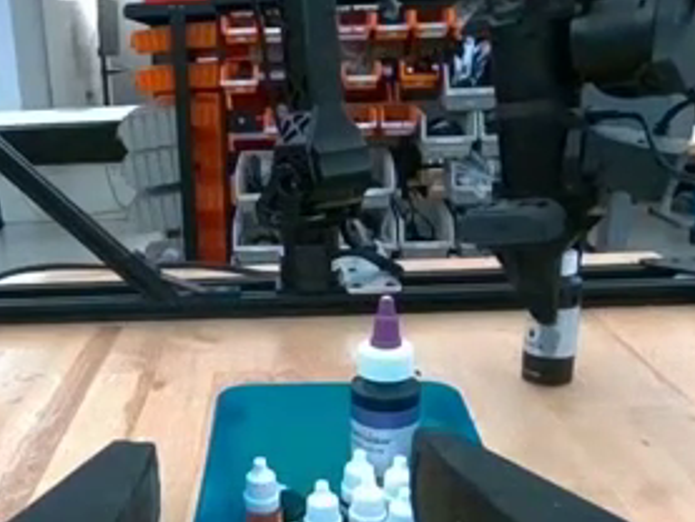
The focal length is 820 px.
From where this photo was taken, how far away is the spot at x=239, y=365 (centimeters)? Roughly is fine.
68cm
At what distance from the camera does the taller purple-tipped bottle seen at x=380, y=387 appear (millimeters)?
397mm
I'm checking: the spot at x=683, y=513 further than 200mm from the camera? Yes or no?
yes
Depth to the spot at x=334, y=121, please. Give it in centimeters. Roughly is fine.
72cm
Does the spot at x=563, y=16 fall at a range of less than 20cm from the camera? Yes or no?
no
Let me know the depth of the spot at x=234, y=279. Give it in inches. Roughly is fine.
33in
